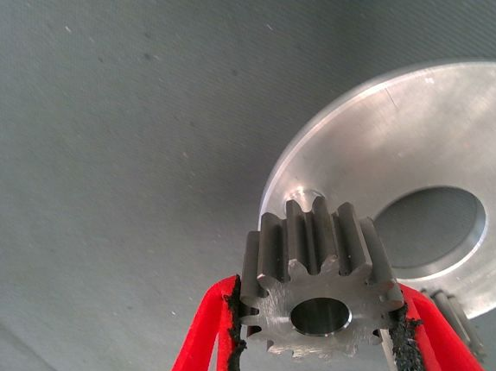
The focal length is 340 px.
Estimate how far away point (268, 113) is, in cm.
11.3
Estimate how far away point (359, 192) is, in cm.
12.7
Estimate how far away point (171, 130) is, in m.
0.115
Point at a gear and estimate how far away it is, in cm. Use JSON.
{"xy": [320, 291], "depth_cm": 7.9}
